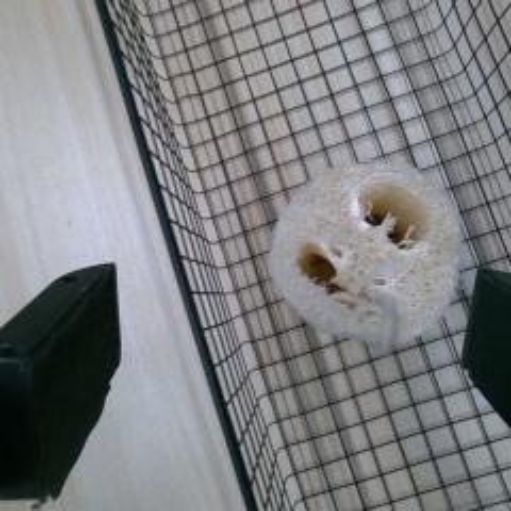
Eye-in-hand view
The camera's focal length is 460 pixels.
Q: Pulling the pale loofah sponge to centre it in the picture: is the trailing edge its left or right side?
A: Right
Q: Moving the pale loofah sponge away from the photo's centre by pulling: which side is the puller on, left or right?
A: Right
